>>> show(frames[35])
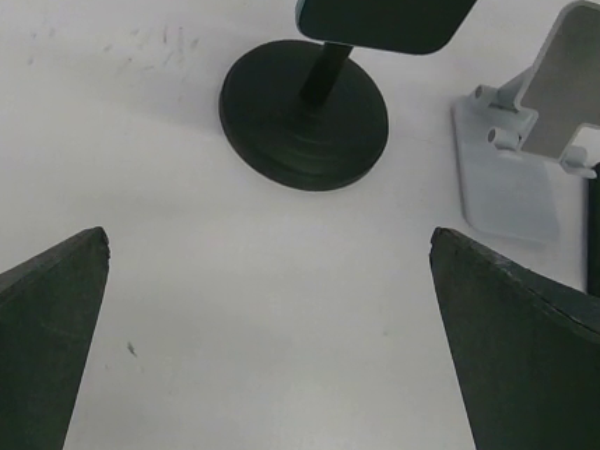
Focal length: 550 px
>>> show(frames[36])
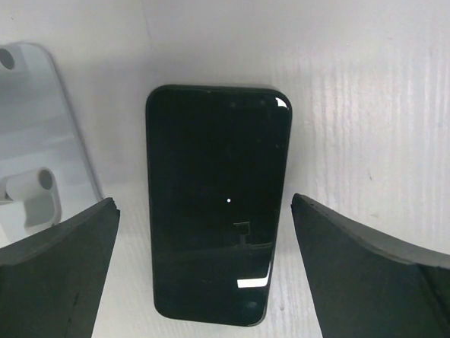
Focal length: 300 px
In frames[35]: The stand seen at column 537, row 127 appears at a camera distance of 333 millimeters.
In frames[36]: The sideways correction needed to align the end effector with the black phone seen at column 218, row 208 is 7 millimeters to the right.
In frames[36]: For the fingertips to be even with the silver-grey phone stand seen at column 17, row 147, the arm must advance 33 millimeters.
